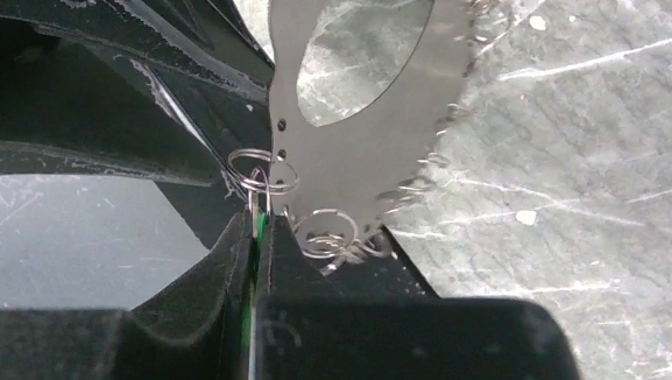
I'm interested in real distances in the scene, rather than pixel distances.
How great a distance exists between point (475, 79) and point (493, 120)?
0.96 inches

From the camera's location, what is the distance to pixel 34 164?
143 mm

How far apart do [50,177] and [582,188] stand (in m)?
0.372

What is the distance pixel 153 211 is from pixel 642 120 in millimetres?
309

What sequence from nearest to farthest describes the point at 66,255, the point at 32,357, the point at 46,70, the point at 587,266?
the point at 32,357
the point at 46,70
the point at 587,266
the point at 66,255

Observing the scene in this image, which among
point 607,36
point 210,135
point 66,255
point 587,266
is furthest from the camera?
point 66,255

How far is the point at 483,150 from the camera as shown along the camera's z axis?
11.46 inches

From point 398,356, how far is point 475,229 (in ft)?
0.942

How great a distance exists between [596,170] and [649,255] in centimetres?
5.5

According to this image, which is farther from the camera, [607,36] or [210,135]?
[210,135]

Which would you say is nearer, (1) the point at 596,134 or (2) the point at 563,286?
(1) the point at 596,134

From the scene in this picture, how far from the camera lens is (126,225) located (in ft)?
1.237

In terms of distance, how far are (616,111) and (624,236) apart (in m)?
0.069

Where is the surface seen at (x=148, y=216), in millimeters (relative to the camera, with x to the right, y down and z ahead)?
(-141, 20, 367)

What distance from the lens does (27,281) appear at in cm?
43.4

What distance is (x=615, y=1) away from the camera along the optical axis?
24.9cm

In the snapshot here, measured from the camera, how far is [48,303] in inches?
17.19

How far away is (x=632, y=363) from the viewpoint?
0.315 metres

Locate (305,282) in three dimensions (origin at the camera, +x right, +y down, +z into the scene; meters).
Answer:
(-0.006, 0.016, 0.091)

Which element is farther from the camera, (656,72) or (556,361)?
(656,72)

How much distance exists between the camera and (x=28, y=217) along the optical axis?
1.327 ft

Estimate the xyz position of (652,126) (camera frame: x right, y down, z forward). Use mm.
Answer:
(157, -32, 266)

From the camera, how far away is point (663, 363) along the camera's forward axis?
0.310m
